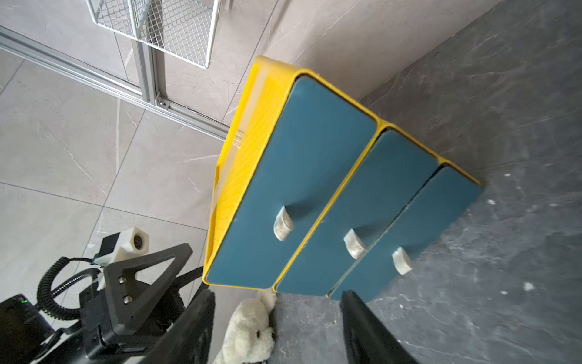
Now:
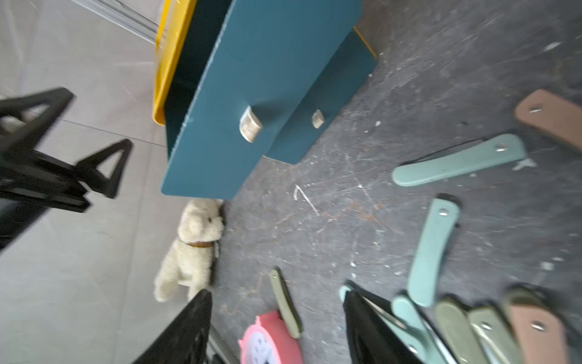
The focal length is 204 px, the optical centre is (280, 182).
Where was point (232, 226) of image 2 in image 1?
[285, 346]
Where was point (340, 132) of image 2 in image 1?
[447, 275]
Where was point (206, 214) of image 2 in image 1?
[255, 326]
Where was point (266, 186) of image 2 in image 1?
[330, 310]
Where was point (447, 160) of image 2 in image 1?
out of view
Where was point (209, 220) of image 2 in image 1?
[258, 335]
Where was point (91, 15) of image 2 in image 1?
[174, 123]
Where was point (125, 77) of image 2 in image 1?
[192, 170]
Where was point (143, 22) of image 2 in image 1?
[213, 124]
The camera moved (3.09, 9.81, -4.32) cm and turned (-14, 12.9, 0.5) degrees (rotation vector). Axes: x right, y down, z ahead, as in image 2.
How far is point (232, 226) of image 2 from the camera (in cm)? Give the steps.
Match in image 1: (285, 346)
Lens distortion: small, but non-square pixels can throw off triangulation
Estimated depth ≈ 50.0 cm
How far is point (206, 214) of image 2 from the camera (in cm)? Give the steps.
Match in image 1: (255, 326)
Lens distortion: small, but non-square pixels can throw off triangulation
Estimated depth ≈ 49.9 cm
